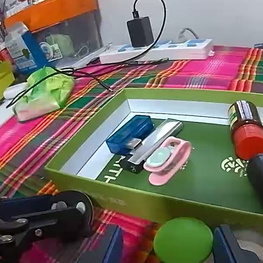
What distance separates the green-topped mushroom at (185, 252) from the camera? Roughly 10.8 cm.
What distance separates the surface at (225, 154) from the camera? Roughly 20.1 cm.
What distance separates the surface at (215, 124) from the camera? Roughly 24.1 cm.
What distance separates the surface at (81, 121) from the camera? Roughly 33.1 cm.
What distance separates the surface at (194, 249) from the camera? Roughly 10.8 cm.
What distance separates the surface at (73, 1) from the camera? Roughly 59.1 cm.
